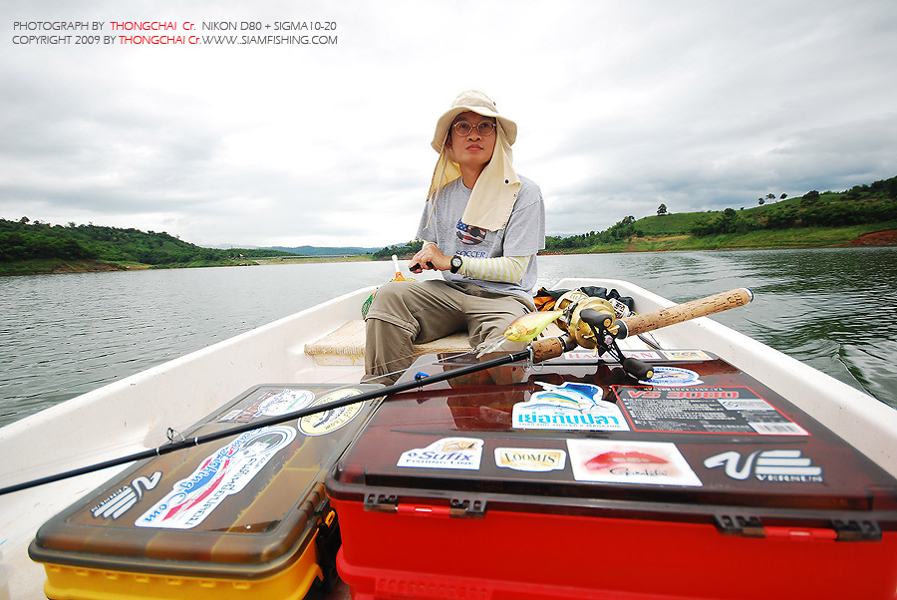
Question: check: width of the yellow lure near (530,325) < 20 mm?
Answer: no

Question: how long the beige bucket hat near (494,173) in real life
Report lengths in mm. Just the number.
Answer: 368

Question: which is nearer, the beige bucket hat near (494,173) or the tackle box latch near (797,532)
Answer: tackle box latch

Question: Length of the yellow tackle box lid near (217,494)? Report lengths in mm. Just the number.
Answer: 418

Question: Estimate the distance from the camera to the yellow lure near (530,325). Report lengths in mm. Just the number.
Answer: 609

